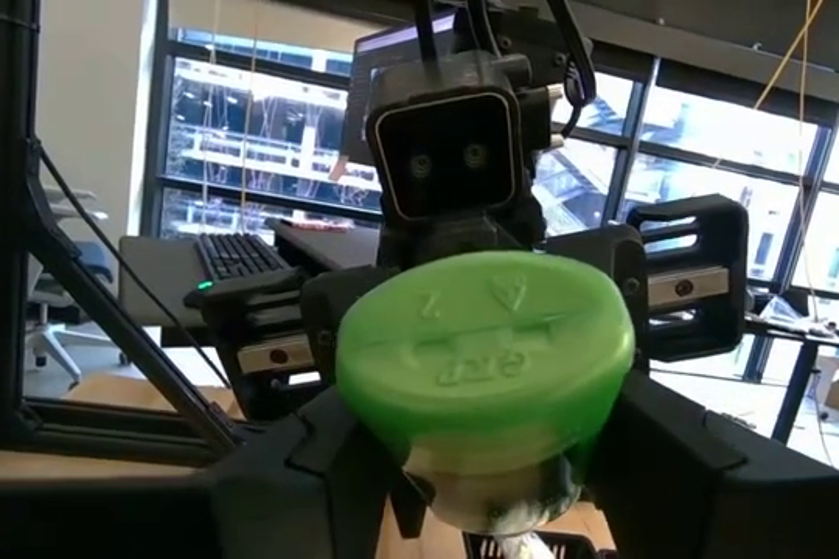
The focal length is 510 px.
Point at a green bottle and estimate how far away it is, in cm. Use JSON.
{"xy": [487, 340], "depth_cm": 6.8}
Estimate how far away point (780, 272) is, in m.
3.887
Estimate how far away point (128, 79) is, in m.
2.737
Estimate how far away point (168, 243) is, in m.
1.164
